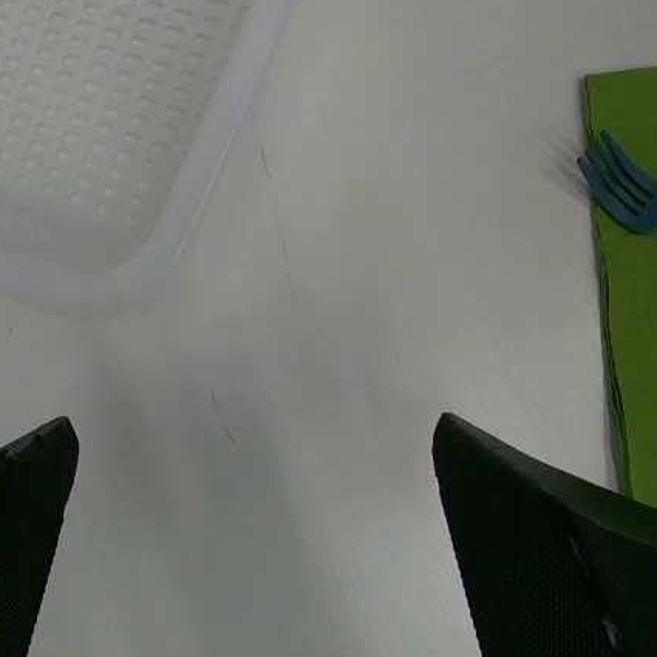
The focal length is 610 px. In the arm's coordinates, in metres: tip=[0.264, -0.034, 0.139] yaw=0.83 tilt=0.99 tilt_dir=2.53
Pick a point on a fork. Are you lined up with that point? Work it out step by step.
Fork: pixel (626, 190)
Going straight down, the gripper lands at: (305, 415)
Offset right in the picture ≈ 0.139 m
Offset up in the picture ≈ 0.092 m
Picture right, in the arm's axes = (cos(yaw), sin(yaw)) = (cos(0.83), sin(0.83)) = (0.675, 0.738)
Picture up, in the arm's axes = (-sin(yaw), cos(yaw)) = (-0.738, 0.675)
Move = offset right × picture right + offset up × picture up = 0.139 × (0.675, 0.738) + 0.092 × (-0.738, 0.675) = (0.026, 0.165) m
New position = tip + move = (0.264, -0.034) + (0.026, 0.165) = (0.290, 0.131) m
Length of the move = √(0.026² + 0.165²) = 0.167 m
Lined up (within 0.02 m)? 0.167 ≥ 0.02, so no
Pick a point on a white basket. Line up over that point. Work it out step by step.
White basket: pixel (17, 139)
Going straight down, the gripper lands at: (305, 415)
Offset right in the picture ≈ -0.143 m
Offset up in the picture ≈ 0.140 m
Picture right, in the arm's axes = (cos(yaw), sin(yaw)) = (cos(0.83), sin(0.83)) = (0.675, 0.738)
Picture up, in the arm's axes = (-sin(yaw), cos(yaw)) = (-0.738, 0.675)
Move = offset right × picture right + offset up × picture up = -0.143 × (0.675, 0.738) + 0.140 × (-0.738, 0.675) = (-0.200, -0.011) m
New position = tip + move = (0.264, -0.034) + (-0.200, -0.011) = (0.064, -0.045) m
Length of the move = √((-0.200)² + (-0.011)²) = 0.200 m
Lined up before the move (within 0.02 m)? 0.200 ≥ 0.02, so no
